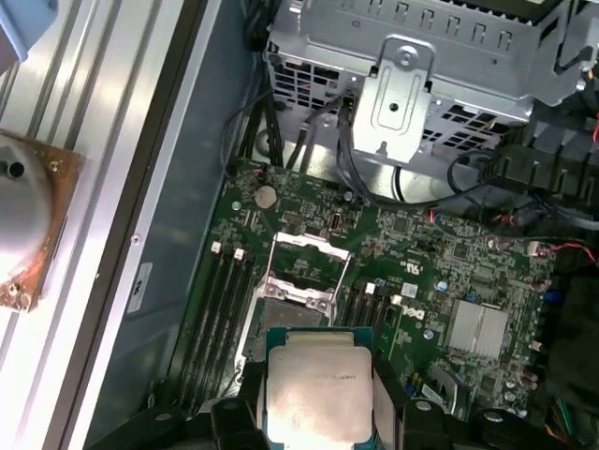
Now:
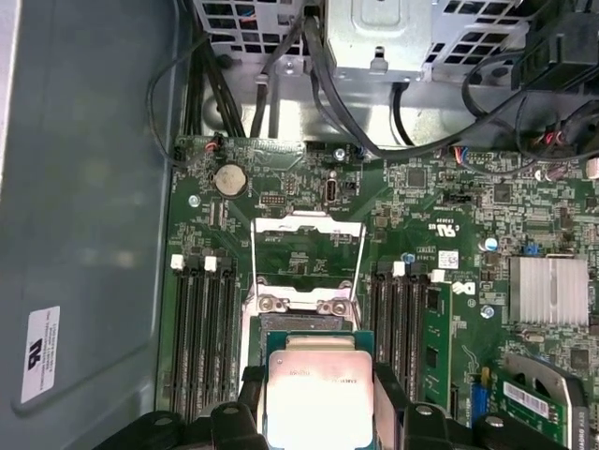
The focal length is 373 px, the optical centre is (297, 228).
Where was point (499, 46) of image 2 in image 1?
[480, 144]
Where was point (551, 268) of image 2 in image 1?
[481, 314]
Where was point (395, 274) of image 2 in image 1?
[367, 291]
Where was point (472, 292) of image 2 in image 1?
[421, 317]
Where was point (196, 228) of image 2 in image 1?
[233, 225]
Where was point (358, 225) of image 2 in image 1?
[347, 253]
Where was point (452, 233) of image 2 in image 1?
[416, 272]
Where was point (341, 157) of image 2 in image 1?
[348, 198]
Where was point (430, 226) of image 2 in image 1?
[401, 263]
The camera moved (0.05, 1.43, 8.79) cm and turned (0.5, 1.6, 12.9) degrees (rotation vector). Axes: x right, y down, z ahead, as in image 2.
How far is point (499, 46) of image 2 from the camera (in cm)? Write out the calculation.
Match in image 1: (480, 144)
Lens distortion: small
Corrected for the turn = (480, 144) rotated by (-0.5, -1.6, -12.9) degrees = (444, 111)
Disparity in y = 111 − 46 = 65 px
Pixels from centre = 111 − 228 = -117 px
Depth = (focal length × move down − pixels from centre × move ahead) ÷ disparity = (373 × 1.43 − (-117) × 8.79) ÷ 65 = (533.39 − (-1028.43)) ÷ 65 = 1561.82 ÷ 65 = 24.0 cm
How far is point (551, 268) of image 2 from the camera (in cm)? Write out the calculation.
Match in image 1: (481, 314)
Lens distortion: small
Corrected for the turn = (481, 314) rotated by (-0.5, -1.6, -12.9) degrees = (483, 275)
Disparity in x = 483 − 551 = -68 px
Pixels from centre = 483 − 297 = 186 px
Depth = (focal length × move right − pixels from centre × move ahead) ÷ disparity = (373 × 0.05 − 186 × 8.79) ÷ (-68) = (18.65 − 1634.94) ÷ (-68) = -1616.29 ÷ (-68) = 23.8 cm
